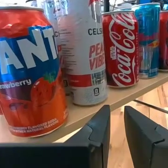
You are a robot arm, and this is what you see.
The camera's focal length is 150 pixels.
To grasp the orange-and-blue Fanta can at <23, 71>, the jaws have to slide left.
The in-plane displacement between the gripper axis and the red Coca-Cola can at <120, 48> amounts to 0.02 m to the right and 0.03 m up.
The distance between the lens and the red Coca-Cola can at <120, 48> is 0.23 m.
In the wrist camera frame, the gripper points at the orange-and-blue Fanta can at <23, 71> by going up.
